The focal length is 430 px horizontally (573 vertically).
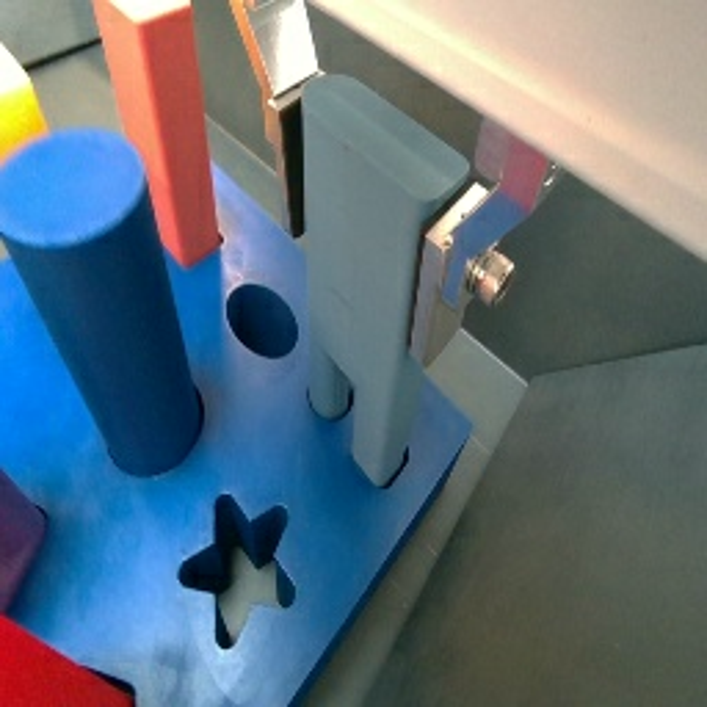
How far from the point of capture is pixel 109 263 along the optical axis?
0.117m

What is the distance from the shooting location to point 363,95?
4.83 inches

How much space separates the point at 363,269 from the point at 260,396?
0.338ft

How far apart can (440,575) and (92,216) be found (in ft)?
0.626

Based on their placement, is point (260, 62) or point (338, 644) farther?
point (338, 644)

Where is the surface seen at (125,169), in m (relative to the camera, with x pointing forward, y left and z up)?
(0.124, 0.064, 0.040)

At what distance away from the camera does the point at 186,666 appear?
15.3cm

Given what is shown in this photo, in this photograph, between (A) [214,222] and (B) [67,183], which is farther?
(A) [214,222]

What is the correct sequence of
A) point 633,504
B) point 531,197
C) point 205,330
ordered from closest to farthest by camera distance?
point 531,197
point 633,504
point 205,330

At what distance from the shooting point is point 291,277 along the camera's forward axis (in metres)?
0.251

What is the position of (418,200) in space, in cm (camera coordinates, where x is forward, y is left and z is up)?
(10.2, -1.7, 2.7)

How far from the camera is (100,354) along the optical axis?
13.3cm

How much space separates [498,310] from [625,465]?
0.115m

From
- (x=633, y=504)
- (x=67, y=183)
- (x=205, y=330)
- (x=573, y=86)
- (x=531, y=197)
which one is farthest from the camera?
(x=205, y=330)

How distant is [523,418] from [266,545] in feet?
0.537

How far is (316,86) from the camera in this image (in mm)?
123

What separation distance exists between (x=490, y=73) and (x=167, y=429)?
148mm

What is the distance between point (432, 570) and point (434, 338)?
5.21 inches

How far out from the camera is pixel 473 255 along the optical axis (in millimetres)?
105

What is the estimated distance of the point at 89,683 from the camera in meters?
0.120

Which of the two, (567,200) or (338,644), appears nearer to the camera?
(338,644)

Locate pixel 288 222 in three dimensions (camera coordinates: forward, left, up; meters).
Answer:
(0.158, 0.021, 0.036)

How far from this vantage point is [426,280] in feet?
0.373
